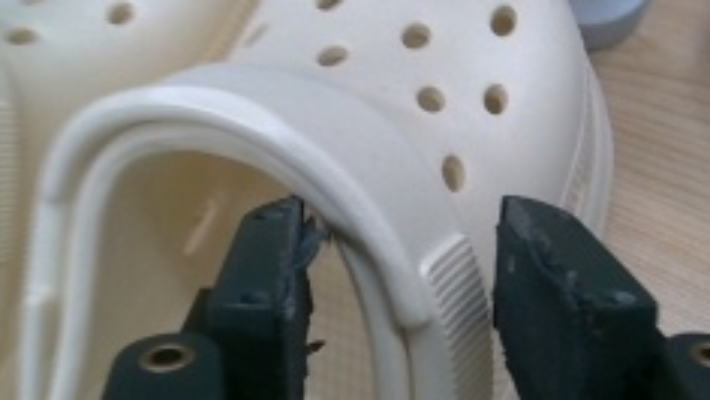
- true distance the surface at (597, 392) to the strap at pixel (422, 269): 0.030 m
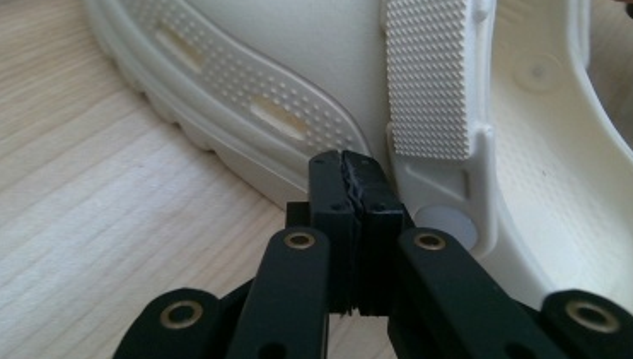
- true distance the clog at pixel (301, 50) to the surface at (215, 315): 0.065 m
